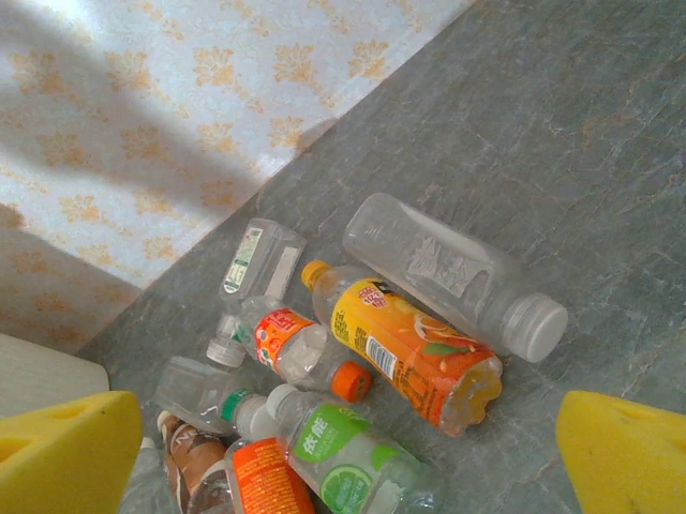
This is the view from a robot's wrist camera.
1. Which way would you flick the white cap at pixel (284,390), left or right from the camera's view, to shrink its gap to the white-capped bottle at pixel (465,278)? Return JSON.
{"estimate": "right"}
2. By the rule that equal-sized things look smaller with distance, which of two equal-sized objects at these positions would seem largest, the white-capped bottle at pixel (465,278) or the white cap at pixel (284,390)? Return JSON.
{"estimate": "the white-capped bottle"}
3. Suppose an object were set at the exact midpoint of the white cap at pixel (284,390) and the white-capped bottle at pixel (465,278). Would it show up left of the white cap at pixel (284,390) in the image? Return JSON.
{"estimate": "no"}
